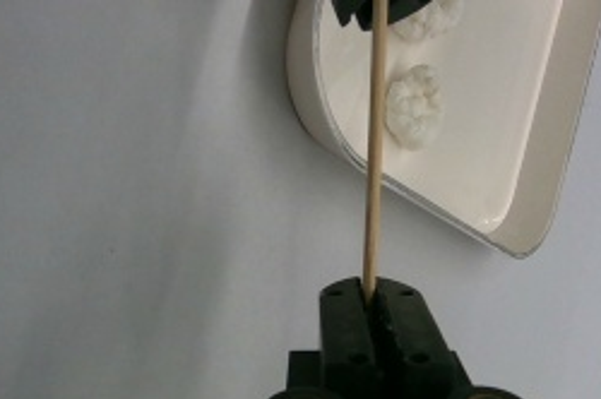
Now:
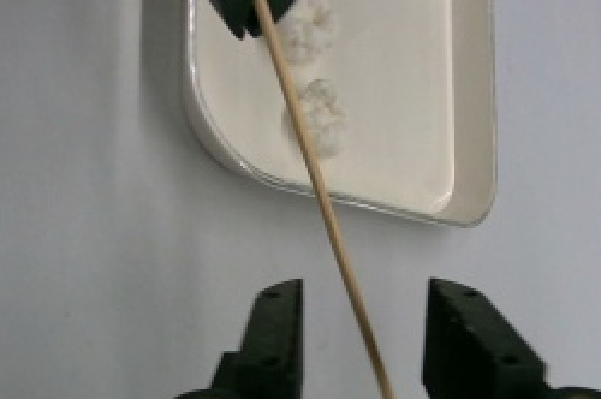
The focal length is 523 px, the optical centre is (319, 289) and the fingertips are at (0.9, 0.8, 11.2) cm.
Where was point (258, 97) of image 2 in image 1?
[362, 67]
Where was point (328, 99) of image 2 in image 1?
[429, 89]
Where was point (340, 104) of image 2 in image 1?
[439, 97]
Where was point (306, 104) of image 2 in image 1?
[405, 88]
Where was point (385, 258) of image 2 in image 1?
[429, 268]
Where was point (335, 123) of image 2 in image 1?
[429, 116]
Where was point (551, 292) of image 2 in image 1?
[559, 338]
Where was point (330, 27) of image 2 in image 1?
[452, 12]
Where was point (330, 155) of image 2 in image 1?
[412, 148]
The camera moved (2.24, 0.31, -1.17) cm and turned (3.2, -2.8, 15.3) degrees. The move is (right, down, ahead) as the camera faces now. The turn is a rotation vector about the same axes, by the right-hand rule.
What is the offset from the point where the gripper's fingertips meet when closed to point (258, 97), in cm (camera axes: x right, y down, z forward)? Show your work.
Same point in image 1: (362, 67)
Lens distortion: small
Corrected for the turn = (362, 67) rotated by (-3.2, 2.8, -15.3) degrees = (331, 93)
Shift in x = 331 - 258 = 73 px
Pixels from centre = 331 - 319 = 12 px
Depth = (focal length * move right - pixels from centre * move ahead) / shift = (523 * 2.24 - 12 * (-1.17)) / 73 = (1171.52 - (-14.04)) / 73 = 1185.56 / 73 = 16.2 cm
Right of the camera = (x - centre x) * depth / focal length = (258 - 319) * 16.2 / 523 = -1.9 cm
Down from the camera = (y - centre y) * depth / focal length = (97 - 289) * 16.2 / 523 = -5.9 cm
Offset = (right, down, depth) - fingertips = (-1.9, -5.9, 16.2) - (0.9, 0.8, 11.2) = (-2.8, -6.7, 5.0) cm
Between the fingers? no
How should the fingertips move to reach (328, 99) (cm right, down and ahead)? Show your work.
Same point in image 1: (429, 89)
Lens distortion: small
Corrected for the turn = (429, 89) rotated by (-3.2, 2.8, -15.3) degrees = (401, 95)
Shift in x = 401 - 328 = 73 px
Pixels from centre = 401 - 319 = 82 px
Depth = (focal length * move right - pixels from centre * move ahead) / shift = (523 * 2.24 - 82 * (-1.17)) / 73 = (1171.52 - (-95.94)) / 73 = 1267.46 / 73 = 17.4 cm
Right of the camera = (x - centre x) * depth / focal length = (328 - 319) * 17.4 / 523 = 0.3 cm
Down from the camera = (y - centre y) * depth / focal length = (99 - 289) * 17.4 / 523 = -6.3 cm
Offset = (right, down, depth) - fingertips = (0.3, -6.3, 17.4) - (0.9, 0.8, 11.2) = (-0.6, -7.1, 6.2) cm
Between the fingers? no
